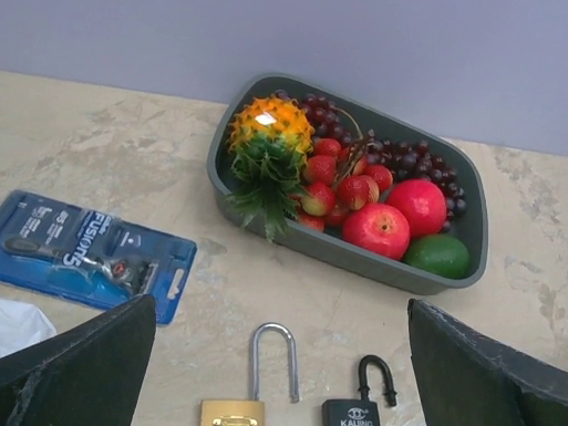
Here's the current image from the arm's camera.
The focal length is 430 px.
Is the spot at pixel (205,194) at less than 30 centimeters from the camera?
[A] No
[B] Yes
[A] No
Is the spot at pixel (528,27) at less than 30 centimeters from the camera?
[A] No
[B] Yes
[A] No
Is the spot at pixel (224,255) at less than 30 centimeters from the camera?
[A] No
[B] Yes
[A] No
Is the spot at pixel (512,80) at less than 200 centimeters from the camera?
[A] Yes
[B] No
[A] Yes
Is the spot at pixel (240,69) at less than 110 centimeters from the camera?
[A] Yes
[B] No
[A] Yes
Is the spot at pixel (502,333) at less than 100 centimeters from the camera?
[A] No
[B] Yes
[B] Yes
